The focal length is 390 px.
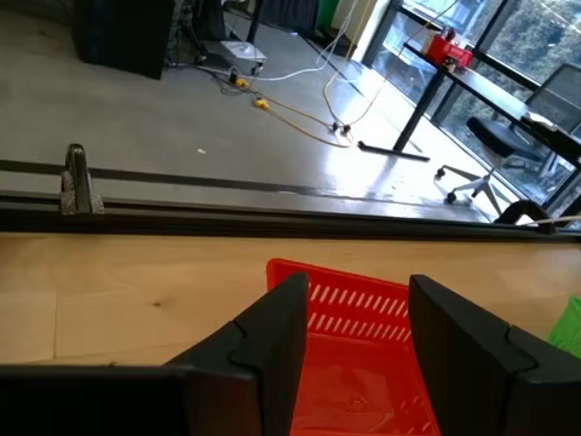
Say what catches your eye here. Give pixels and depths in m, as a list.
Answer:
- red basket (354,327): 0.294 m

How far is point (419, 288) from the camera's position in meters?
0.093

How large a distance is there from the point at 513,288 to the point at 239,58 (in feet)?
10.068

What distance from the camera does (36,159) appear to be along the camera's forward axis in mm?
1637

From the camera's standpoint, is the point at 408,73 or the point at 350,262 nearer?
the point at 350,262

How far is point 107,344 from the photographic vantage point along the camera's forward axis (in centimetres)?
23.8

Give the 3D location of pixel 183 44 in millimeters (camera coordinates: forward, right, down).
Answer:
(3146, -834, -1362)

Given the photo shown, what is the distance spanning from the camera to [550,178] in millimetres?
2937

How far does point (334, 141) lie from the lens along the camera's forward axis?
2.885m

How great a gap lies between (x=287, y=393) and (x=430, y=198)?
284.0 centimetres

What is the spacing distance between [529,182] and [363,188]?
1.610m

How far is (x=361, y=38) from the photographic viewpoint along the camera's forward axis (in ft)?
15.797

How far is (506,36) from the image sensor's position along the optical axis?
139.04 inches

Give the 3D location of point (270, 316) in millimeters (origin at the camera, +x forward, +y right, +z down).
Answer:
(77, -4, 19)

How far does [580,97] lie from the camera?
2.452 m

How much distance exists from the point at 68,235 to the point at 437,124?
407.0 cm

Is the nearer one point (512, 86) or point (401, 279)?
point (401, 279)

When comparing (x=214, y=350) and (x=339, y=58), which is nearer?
(x=214, y=350)
